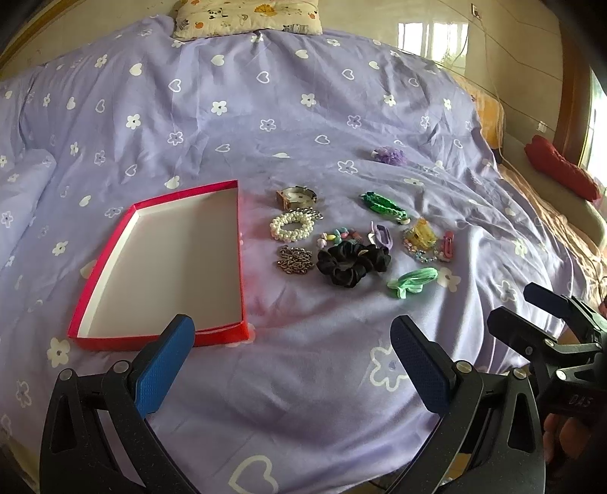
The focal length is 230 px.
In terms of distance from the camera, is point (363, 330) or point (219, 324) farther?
point (219, 324)

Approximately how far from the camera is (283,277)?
254 millimetres

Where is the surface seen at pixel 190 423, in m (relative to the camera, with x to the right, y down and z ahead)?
(-0.073, 0.124, 0.121)

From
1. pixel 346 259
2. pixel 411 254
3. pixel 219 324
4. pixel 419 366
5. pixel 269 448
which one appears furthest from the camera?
pixel 411 254

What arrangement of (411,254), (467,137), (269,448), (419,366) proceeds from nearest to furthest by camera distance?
1. (419,366)
2. (269,448)
3. (411,254)
4. (467,137)

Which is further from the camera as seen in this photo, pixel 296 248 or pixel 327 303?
pixel 296 248

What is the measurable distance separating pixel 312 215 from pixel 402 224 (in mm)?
138

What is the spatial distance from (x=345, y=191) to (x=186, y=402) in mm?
368

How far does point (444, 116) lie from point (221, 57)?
2.310 ft

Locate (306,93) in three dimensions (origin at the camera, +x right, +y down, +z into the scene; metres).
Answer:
(0.038, -0.431, 0.542)

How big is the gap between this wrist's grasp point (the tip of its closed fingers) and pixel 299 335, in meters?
0.07

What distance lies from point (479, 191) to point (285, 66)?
2.176ft

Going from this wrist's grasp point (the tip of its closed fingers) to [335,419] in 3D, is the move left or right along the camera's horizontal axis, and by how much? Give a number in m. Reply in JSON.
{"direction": "right", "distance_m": 0.031}

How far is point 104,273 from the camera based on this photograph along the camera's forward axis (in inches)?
9.72

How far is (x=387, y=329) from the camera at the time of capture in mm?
180

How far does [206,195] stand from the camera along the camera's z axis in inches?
15.24

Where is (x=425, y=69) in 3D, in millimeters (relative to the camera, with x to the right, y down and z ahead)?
(464, -631, 536)

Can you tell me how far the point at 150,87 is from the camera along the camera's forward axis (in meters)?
0.41

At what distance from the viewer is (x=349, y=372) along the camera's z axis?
15.3 centimetres

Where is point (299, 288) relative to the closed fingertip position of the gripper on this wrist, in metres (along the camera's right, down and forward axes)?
(0.007, 0.005, 0.108)

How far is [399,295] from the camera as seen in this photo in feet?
0.69

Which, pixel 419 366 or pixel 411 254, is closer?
pixel 419 366

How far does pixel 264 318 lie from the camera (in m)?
0.21

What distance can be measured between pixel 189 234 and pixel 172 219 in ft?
0.21

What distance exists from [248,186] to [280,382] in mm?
339

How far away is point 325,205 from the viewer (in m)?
0.36

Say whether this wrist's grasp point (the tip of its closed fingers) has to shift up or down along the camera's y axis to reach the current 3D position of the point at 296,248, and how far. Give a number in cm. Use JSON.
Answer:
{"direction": "up", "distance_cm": 3.7}
